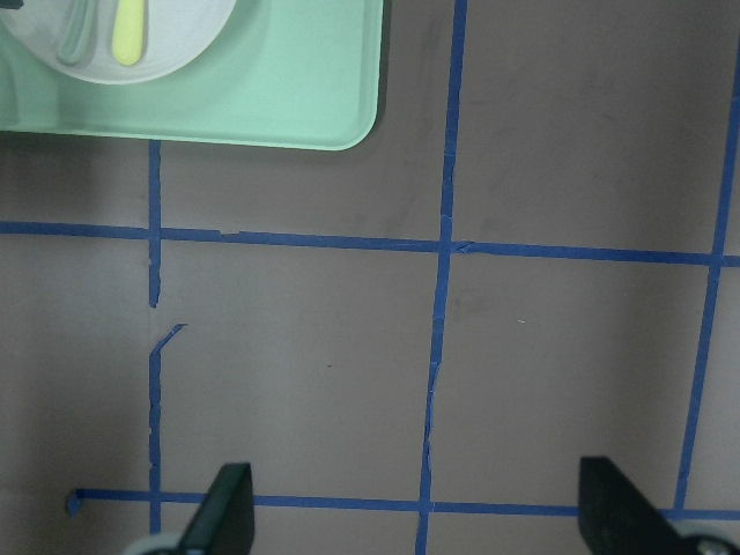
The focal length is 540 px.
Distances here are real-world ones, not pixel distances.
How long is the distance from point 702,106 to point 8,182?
575 mm

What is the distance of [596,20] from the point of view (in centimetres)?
43.1

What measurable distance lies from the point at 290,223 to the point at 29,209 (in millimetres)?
216

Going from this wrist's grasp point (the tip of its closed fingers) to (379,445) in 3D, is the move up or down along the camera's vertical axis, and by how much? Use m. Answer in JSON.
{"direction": "down", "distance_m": 0.089}

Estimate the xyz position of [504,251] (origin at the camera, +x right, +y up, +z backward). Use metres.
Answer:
(0.113, 0.024, -0.455)

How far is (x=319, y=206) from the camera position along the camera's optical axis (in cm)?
44.6

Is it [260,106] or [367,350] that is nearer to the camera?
[260,106]

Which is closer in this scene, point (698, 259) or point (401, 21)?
point (401, 21)

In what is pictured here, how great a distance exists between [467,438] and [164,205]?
1.078ft

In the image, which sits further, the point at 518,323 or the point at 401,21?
the point at 518,323

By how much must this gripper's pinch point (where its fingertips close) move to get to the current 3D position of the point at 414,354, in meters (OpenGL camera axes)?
(0.025, -0.007, -0.304)

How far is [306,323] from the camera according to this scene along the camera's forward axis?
0.46m

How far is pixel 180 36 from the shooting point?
423 mm

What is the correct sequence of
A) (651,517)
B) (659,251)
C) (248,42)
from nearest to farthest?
(651,517), (248,42), (659,251)

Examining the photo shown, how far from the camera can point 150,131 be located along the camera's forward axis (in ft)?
1.42

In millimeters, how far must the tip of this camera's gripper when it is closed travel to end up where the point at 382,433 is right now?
323

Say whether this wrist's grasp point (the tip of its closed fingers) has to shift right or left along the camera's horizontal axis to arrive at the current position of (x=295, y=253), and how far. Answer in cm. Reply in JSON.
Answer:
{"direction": "left", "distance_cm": 7.6}

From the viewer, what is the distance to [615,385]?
47.3 cm

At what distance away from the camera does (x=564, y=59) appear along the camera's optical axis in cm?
43.4

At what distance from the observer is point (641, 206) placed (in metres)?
0.45

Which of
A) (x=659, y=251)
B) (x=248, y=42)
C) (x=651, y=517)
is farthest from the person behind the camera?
(x=659, y=251)

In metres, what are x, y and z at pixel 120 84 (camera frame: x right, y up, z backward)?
(-0.201, 0.156, -0.428)

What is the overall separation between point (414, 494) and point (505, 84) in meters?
0.36

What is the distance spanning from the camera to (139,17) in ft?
1.37

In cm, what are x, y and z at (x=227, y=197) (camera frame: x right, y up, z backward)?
(-11.9, 6.8, -44.4)

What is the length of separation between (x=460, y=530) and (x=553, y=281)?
0.788ft

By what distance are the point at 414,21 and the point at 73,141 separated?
29.3 centimetres
